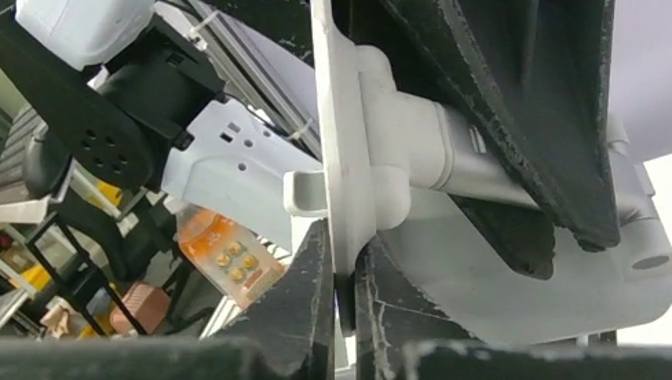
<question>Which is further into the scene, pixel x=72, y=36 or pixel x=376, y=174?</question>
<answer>It would be pixel x=72, y=36.</answer>
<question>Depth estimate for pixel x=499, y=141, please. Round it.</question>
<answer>Roughly 13 centimetres from the viewpoint.</answer>
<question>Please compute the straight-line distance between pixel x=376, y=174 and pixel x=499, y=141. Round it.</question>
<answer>Around 3 centimetres.</answer>
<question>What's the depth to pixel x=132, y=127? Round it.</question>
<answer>Its depth is about 35 centimetres.</answer>
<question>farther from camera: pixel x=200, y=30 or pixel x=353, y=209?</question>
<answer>Pixel x=200, y=30 is deeper.</answer>
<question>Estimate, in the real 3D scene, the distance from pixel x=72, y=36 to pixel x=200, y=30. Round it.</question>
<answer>Roughly 35 centimetres in a straight line.</answer>
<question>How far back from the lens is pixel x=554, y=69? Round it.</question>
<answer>Estimated at 15 centimetres.</answer>
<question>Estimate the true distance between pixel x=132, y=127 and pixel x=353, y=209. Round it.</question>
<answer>About 27 centimetres.</answer>
